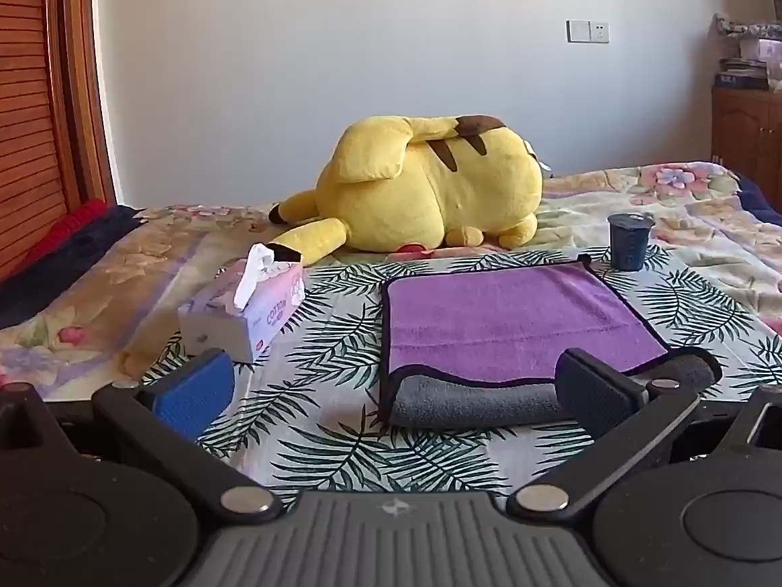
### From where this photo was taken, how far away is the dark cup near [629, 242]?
61.8 centimeters

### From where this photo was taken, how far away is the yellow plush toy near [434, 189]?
80.6 centimeters

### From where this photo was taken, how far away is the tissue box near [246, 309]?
47.1 centimeters

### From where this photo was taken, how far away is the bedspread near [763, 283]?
58.9 centimeters

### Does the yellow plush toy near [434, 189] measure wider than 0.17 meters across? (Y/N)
Y

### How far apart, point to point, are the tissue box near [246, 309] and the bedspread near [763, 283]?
69.5 centimeters

